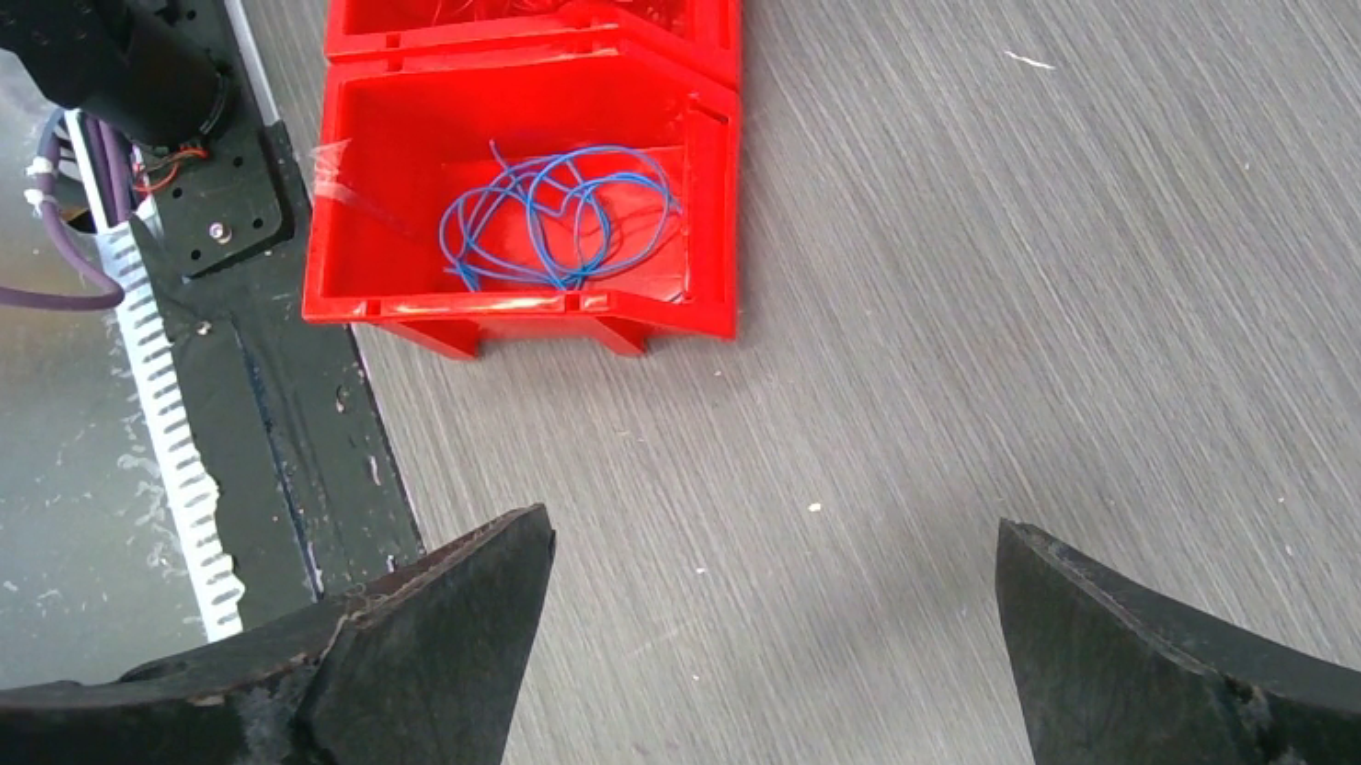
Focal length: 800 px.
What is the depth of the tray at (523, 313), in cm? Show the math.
Real size ≈ 18.4 cm
Edge pixels: (317, 194), (736, 194)
Apparent size = 736 - 317 = 419 px
Depth = focal length × real size / apparent size = 800 × 18.4 / 419 = 35.1 cm
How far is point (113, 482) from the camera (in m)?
0.431
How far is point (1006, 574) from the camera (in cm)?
14.4
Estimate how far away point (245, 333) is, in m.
0.432
